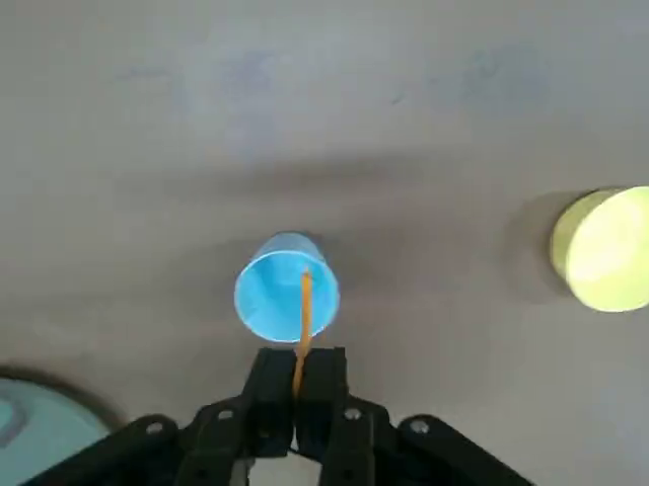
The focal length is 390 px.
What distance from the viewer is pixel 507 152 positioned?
1.168 feet

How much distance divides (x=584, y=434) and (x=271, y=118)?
1.684 feet

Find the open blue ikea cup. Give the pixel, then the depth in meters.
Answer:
(285, 300), 0.363 meters

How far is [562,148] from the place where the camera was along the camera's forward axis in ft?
1.18

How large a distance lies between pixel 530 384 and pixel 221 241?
0.37 metres

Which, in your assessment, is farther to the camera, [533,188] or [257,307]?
[533,188]

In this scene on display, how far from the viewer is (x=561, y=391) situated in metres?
0.45

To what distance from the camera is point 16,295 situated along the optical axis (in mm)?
364

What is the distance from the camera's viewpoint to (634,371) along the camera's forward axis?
0.45m

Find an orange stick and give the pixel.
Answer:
[302, 324]

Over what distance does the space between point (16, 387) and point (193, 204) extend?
0.784ft

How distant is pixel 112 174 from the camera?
33.6 centimetres

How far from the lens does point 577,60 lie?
336 millimetres

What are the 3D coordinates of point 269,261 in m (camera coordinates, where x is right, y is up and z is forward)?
(-0.055, -0.014, 0.368)

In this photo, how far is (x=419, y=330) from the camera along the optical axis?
40.8 cm

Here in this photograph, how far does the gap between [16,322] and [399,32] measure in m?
0.44

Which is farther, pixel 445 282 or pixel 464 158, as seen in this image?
pixel 445 282

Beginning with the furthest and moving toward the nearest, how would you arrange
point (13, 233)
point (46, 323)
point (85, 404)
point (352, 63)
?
point (85, 404), point (46, 323), point (13, 233), point (352, 63)

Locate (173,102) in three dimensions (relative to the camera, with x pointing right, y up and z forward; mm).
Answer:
(-127, 119, 322)
